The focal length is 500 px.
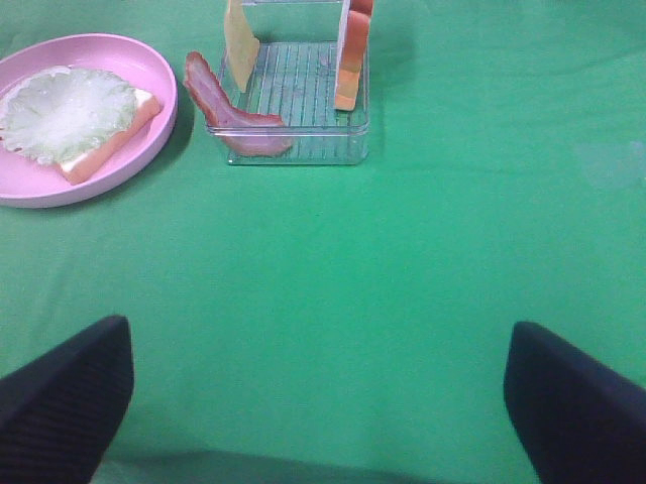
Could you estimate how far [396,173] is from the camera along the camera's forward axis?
1.350 feet

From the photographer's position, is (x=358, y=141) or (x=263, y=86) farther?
(x=263, y=86)

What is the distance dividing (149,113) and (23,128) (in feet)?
0.34

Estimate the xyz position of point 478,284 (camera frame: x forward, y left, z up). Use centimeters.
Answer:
(35.2, -10.8, -4.3)

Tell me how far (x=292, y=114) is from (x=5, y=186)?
0.803 ft

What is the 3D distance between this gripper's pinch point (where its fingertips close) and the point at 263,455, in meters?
0.21

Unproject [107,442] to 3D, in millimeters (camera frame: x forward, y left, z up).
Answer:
(108, 46, -46)

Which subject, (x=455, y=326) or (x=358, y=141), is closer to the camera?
(x=455, y=326)

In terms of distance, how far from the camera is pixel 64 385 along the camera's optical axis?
0.09 metres

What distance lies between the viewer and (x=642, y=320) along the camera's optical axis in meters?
0.33

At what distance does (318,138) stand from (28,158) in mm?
250

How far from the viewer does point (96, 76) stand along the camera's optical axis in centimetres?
46.4

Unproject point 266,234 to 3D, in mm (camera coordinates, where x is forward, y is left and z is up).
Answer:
(386, 43, -8)

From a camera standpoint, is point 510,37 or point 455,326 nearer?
point 455,326

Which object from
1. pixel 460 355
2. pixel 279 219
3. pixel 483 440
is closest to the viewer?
pixel 483 440

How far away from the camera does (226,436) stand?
0.31 meters

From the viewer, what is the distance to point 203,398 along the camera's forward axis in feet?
1.05

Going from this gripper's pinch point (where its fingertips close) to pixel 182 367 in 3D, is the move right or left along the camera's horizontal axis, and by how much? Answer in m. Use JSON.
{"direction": "left", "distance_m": 0.092}

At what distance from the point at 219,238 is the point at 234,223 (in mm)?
17

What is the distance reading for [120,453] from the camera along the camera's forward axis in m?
0.30

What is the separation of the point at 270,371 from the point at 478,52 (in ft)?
1.18

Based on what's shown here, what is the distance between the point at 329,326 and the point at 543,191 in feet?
0.65

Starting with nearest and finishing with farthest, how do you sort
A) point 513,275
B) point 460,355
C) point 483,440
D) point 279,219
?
1. point 483,440
2. point 460,355
3. point 513,275
4. point 279,219

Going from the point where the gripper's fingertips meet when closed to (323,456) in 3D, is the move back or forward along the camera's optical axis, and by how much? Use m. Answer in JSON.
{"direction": "forward", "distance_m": 0.176}

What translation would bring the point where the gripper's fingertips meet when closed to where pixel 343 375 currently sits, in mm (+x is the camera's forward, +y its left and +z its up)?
(201, -13, -65)

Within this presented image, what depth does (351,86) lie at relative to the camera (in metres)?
0.43

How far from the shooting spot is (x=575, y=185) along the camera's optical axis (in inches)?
15.56
